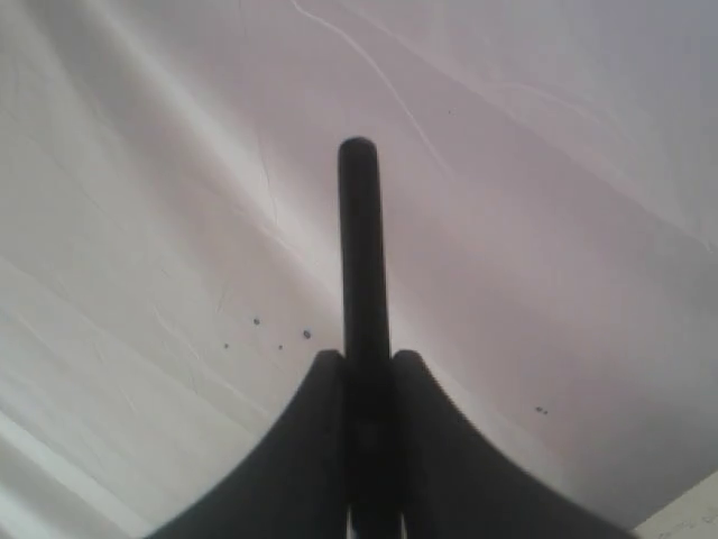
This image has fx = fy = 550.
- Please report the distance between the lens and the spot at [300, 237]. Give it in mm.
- 580 mm
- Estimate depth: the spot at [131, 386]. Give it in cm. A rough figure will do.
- 73 cm
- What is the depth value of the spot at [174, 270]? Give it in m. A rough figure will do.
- 0.65 m
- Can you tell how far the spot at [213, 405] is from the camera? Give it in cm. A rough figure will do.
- 70 cm
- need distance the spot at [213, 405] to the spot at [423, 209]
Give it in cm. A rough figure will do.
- 38 cm
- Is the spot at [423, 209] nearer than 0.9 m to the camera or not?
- Yes
